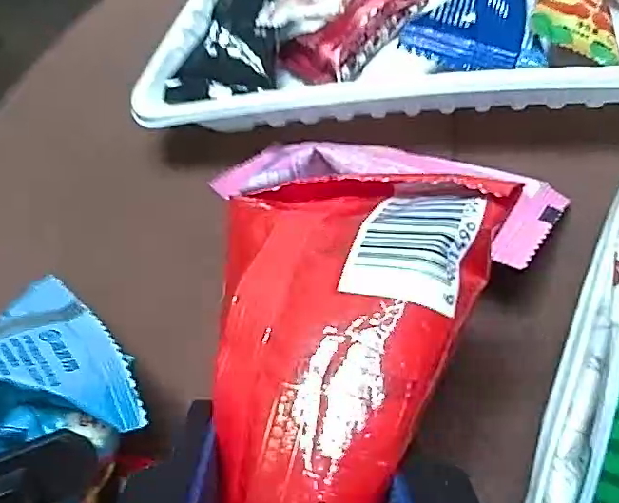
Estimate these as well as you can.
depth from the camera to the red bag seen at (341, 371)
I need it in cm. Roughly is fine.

approximately 10 cm

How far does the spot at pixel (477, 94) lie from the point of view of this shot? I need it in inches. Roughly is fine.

approximately 8 in

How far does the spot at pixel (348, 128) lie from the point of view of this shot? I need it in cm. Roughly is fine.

approximately 25 cm

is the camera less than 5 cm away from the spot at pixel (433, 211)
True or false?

false

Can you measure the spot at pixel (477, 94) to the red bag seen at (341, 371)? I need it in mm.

approximately 146 mm

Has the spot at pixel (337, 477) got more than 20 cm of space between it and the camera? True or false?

false

